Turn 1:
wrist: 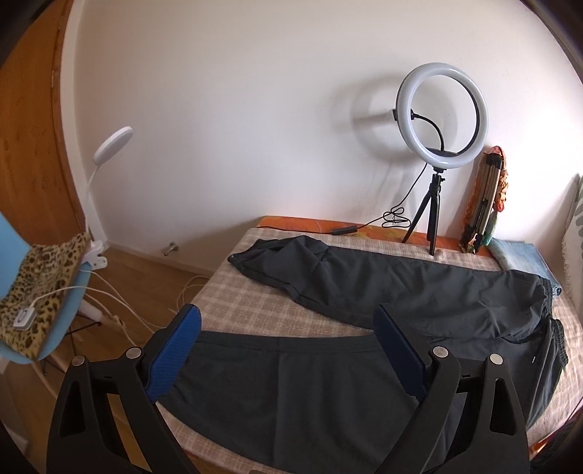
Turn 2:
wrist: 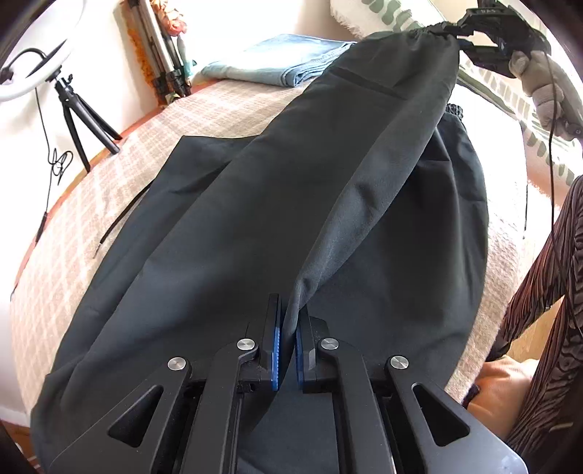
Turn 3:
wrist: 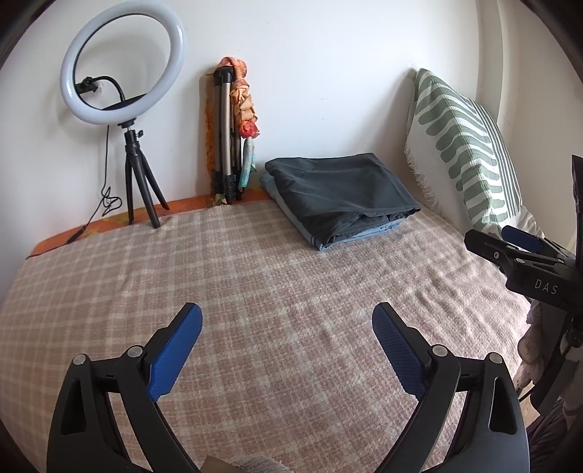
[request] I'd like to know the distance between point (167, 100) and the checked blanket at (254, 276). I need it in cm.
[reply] about 41.0 cm
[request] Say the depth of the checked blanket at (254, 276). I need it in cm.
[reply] about 31.8 cm
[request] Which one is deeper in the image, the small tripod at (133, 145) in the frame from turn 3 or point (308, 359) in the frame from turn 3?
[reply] the small tripod at (133, 145) in the frame from turn 3
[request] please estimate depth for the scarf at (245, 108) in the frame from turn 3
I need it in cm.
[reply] about 37.5 cm
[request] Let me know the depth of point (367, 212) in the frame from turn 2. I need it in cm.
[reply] about 10.9 cm
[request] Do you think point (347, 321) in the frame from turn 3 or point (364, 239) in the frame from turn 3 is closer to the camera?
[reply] point (347, 321) in the frame from turn 3
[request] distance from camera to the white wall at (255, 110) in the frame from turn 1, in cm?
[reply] about 54.9 cm
